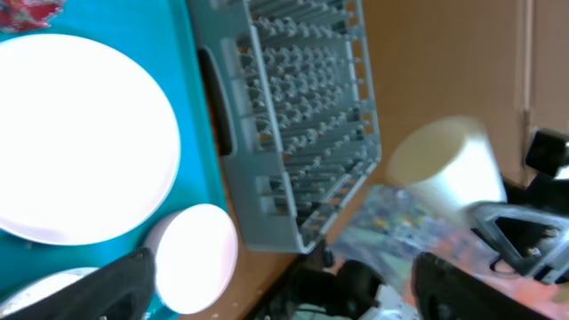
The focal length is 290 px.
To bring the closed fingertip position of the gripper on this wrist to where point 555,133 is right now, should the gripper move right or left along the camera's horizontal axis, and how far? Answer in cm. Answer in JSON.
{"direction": "right", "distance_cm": 25.8}

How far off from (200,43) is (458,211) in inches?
14.03

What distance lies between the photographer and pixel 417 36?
2.661 ft

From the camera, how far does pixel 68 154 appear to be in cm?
25.9

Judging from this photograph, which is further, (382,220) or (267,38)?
(382,220)

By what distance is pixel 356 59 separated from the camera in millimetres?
748

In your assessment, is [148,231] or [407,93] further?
[407,93]

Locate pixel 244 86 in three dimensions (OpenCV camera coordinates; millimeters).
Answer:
(-53, -97, 377)

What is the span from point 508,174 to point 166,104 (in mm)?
891

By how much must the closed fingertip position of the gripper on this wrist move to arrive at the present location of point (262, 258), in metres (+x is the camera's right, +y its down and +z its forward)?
(-0.039, 0.135, 0.405)

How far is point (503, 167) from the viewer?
0.80 metres

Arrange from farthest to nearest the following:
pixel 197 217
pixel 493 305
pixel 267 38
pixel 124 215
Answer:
pixel 267 38, pixel 197 217, pixel 124 215, pixel 493 305

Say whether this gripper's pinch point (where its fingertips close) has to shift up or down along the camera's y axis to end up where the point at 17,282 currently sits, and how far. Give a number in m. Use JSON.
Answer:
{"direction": "down", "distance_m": 0.063}

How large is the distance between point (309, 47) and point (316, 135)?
19.1 centimetres

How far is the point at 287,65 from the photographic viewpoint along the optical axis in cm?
53.9

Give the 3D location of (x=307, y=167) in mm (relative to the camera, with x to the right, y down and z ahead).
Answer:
(43, 13, 577)

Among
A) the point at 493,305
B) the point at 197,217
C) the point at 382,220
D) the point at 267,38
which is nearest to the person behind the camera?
the point at 493,305

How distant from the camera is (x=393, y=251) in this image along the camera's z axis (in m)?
1.03

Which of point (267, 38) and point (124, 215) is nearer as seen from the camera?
point (124, 215)

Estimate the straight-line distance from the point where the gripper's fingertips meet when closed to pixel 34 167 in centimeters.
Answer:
25.5

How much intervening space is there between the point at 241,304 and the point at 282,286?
86 mm

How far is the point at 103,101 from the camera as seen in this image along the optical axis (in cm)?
28.6

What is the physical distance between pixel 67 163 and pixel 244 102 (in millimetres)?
208

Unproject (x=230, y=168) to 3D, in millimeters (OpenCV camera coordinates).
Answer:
(-82, 11, 430)

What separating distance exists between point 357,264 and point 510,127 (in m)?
0.60

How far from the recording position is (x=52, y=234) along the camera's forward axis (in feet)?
0.79

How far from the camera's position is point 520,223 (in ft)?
0.83
